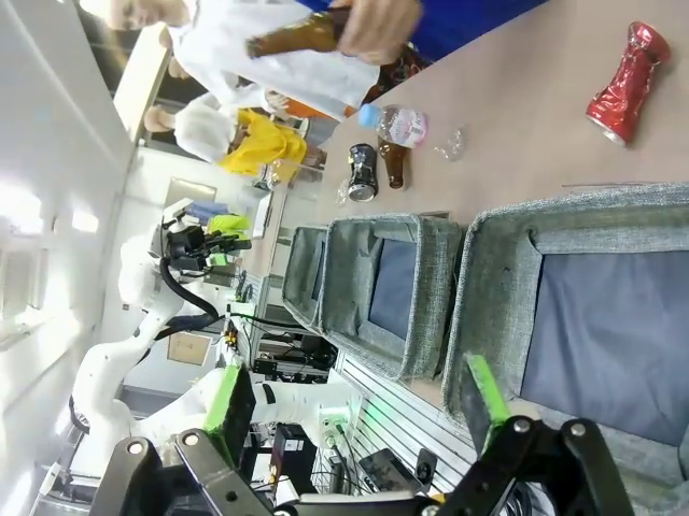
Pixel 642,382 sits 10.1 inches from the camera.
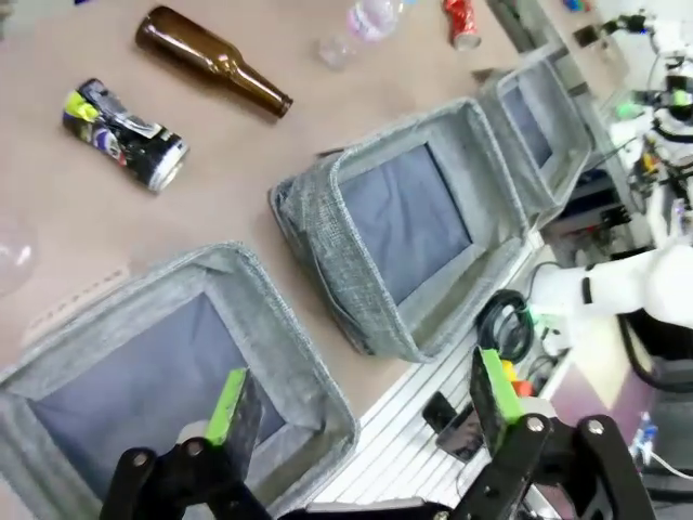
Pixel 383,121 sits 20.1 inches from the camera.
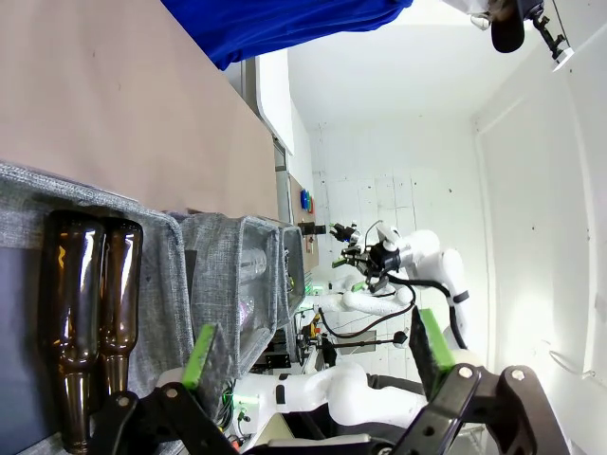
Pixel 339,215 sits 156.3 inches from the camera.
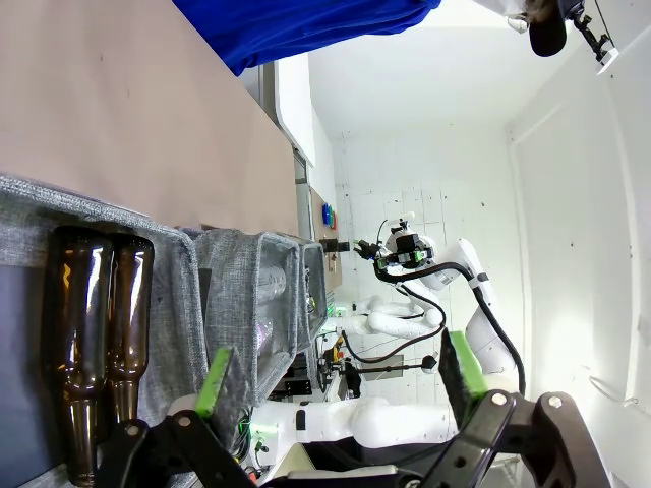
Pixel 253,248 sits 16.3 inches from the camera.
